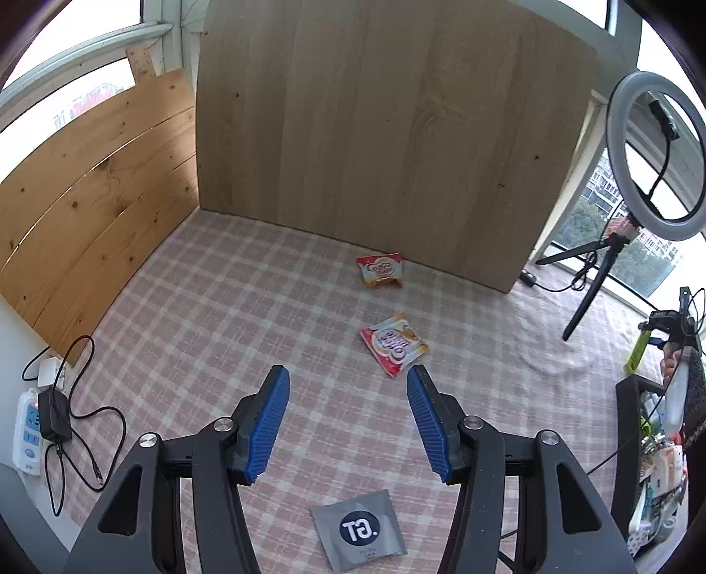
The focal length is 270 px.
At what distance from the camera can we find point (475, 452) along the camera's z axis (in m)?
0.063

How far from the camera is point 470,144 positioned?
10.12 inches

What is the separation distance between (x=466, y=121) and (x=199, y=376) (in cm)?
40.7

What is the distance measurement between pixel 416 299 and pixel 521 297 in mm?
180

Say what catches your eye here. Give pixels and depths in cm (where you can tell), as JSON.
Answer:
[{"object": "tripod", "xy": [655, 154]}, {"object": "upright wooden board", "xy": [388, 123], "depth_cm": 26.7}]

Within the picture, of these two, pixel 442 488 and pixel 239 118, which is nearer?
pixel 442 488

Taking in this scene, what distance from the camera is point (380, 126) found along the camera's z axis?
0.889 ft

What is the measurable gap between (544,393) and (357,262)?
305 mm

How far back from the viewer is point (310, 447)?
22.1 cm

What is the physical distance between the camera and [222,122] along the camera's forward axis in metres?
0.297

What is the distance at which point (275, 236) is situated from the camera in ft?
1.243

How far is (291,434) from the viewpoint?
0.740 feet

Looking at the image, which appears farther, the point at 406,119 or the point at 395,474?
the point at 406,119

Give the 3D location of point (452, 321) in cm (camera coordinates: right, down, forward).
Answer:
(12.8, 2.7, 31.7)

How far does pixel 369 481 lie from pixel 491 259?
0.318 meters

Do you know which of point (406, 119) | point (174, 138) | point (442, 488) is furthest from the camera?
point (174, 138)

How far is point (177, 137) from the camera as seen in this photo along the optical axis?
0.325 meters

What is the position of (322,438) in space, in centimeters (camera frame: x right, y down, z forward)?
(-2.3, 12.8, 22.7)
